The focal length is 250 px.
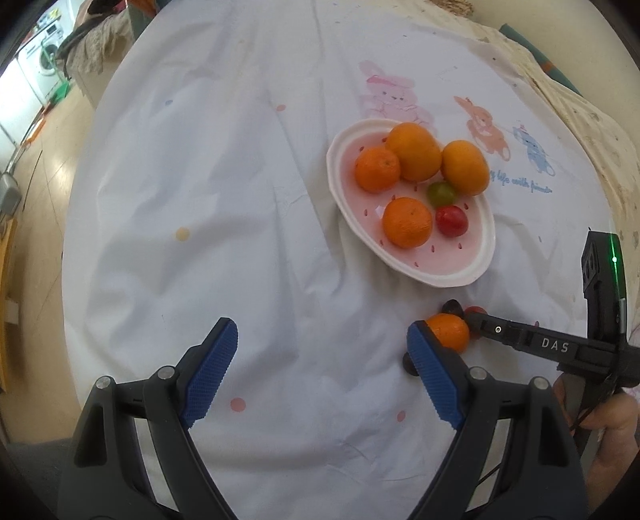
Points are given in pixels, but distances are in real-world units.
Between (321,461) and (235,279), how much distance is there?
5.81 inches

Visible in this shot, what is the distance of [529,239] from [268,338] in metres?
0.341

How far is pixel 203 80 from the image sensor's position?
21.6 centimetres

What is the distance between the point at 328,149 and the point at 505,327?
8.78 inches

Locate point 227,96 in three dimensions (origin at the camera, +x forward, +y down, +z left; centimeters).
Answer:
(21.3, -17.4, 10.2)

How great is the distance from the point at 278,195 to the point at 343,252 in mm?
70

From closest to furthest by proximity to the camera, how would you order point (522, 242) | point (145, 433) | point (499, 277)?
point (145, 433) → point (499, 277) → point (522, 242)

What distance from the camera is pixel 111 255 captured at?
0.138 m

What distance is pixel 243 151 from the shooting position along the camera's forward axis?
195 mm

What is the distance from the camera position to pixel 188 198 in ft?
0.544

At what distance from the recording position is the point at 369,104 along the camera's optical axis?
26.6cm

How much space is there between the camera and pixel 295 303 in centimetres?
17.2

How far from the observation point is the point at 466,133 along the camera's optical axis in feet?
0.933

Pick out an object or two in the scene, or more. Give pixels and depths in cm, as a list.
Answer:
- plate (480, 260): 20.7 cm
- small orange (450, 332): 16.8 cm
- table (224, 192): 17.6 cm
- dark round fruit (452, 307): 19.5 cm

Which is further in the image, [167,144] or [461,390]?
[167,144]

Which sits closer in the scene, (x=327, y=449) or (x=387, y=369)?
(x=327, y=449)

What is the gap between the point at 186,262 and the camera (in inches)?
6.08

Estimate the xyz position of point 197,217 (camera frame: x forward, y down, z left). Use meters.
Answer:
(0.162, -0.028, 0.090)
